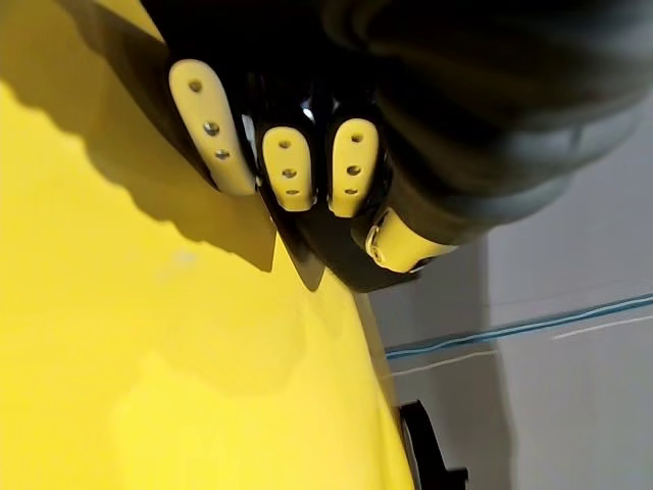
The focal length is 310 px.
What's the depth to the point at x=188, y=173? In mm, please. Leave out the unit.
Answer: 89
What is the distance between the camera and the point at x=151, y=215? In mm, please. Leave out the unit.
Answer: 73
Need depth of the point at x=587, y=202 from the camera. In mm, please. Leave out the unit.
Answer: 664
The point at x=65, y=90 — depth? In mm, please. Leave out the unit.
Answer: 63
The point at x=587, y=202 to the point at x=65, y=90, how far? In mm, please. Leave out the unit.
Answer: 849
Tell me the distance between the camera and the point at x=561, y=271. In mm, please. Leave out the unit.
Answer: 712
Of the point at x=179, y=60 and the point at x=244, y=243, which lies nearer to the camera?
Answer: point at x=179, y=60
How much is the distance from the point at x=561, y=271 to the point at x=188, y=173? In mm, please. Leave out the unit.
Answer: 840
